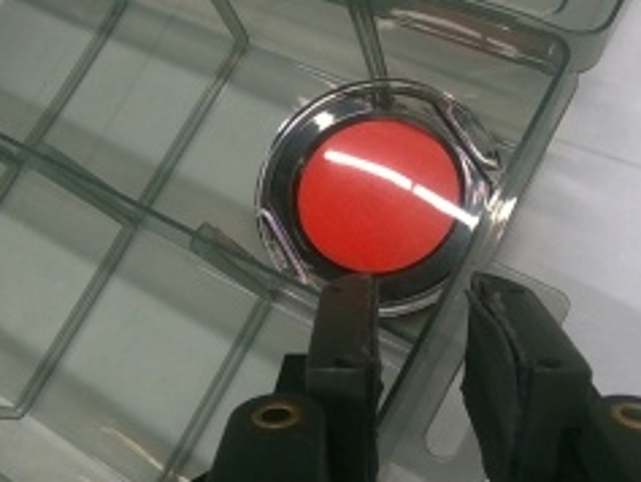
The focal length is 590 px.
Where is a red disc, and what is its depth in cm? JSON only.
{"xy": [377, 190], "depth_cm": 14.2}
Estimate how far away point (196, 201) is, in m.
0.164
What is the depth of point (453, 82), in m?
0.154
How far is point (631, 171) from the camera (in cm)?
14.4
